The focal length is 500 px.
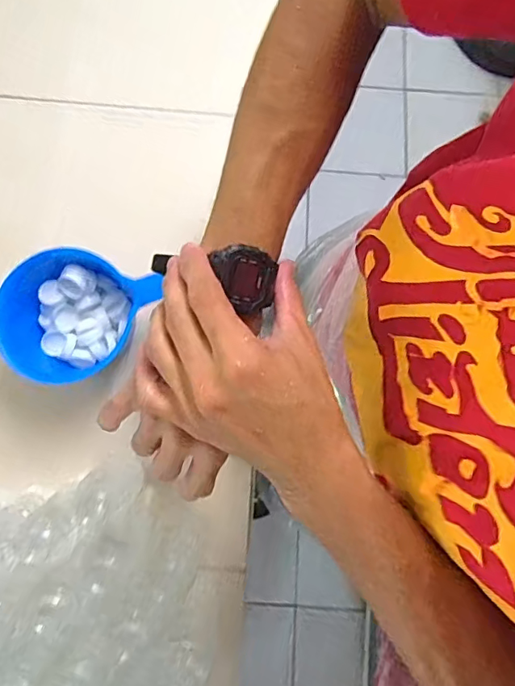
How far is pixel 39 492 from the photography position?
0.617m

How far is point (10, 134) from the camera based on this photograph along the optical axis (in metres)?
0.770

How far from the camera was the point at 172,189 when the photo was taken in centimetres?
91.1

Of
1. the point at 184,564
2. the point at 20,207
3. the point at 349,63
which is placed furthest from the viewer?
the point at 20,207

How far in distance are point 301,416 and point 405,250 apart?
0.378ft

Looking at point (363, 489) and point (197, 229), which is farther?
point (197, 229)

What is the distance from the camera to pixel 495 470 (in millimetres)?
271

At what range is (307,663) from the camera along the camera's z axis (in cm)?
148.4

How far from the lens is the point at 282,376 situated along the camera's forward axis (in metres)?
0.280

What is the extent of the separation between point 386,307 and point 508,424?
0.322 ft

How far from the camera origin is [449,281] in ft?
0.915

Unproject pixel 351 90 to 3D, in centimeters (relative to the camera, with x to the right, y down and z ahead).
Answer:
(6.1, -16.4, 30.7)

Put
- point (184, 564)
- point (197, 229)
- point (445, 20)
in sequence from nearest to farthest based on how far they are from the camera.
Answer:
point (445, 20)
point (184, 564)
point (197, 229)

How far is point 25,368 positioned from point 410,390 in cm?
39.2

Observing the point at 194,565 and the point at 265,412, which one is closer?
the point at 265,412

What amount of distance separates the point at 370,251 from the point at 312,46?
136 mm

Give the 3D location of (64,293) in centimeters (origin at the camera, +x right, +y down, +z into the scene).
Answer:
(-22.8, -6.1, 57.4)

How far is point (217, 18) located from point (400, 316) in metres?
0.775

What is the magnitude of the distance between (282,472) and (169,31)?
2.810 ft

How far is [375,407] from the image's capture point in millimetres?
363

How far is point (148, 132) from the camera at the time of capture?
0.849 meters

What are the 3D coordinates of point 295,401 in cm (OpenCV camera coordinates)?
(2.0, 2.9, 28.5)

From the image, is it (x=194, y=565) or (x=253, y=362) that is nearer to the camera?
(x=253, y=362)
